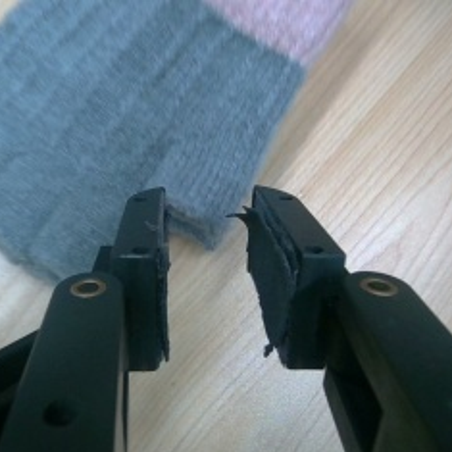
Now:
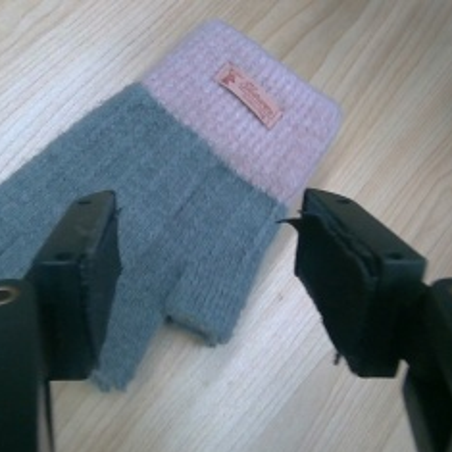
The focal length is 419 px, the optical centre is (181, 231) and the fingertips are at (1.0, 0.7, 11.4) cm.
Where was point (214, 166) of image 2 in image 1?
[204, 19]
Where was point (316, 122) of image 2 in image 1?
out of view
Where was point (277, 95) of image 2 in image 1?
out of view
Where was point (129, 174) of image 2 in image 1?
[98, 36]
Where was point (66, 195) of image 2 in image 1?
[26, 69]
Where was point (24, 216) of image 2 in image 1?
out of view
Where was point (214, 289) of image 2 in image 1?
[206, 171]
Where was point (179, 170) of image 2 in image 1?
[158, 24]
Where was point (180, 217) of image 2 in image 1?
[162, 84]
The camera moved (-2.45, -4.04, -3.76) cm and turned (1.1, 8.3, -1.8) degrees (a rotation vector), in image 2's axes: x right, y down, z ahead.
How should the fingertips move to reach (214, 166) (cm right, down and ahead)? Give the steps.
Match in image 1: (204, 19)
Lens distortion: small
Without the rotation = (204, 19) rotated by (-1.1, -8.3, 1.8) degrees = (150, 29)
Parallax in y = 29 - 166 = -137 px
Pixels from centre = 29 - 231 = -202 px
Depth = (focal length * move down - pixels from centre * move ahead) / parallax = (419 * (-4.04) - (-202) * (-3.76)) / (-137) = (-1692.76 - 759.52) / (-137) = -2452.28 / (-137) = 17.9 cm
Right of the camera = (x - centre x) * depth / focal length = (214 - 181) * 17.9 / 419 = 1.4 cm
Down from the camera = (y - centre y) * depth / focal length = (166 - 231) * 17.9 / 419 = -2.8 cm
Offset = (right, down, depth) - fingertips = (1.4, -2.8, 17.9) - (1.0, 0.7, 11.4) = (0.4, -3.5, 6.5) cm
Between the fingers? no
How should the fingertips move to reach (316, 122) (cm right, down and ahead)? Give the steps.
Match in image 1: out of view, so can't triangulate
Depth by eye ≈ 17.7 cm
Right of the camera = (x - centre x) * depth / focal length = (316 - 181) * 17.7 / 419 = 5.7 cm
Down from the camera = (y - centre y) * depth / focal length = (122 - 231) * 17.7 / 419 = -4.6 cm
Offset = (right, down, depth) - fingertips = (5.7, -4.6, 17.7) - (1.0, 0.7, 11.4) = (4.7, -5.3, 6.3) cm
Between the fingers? no
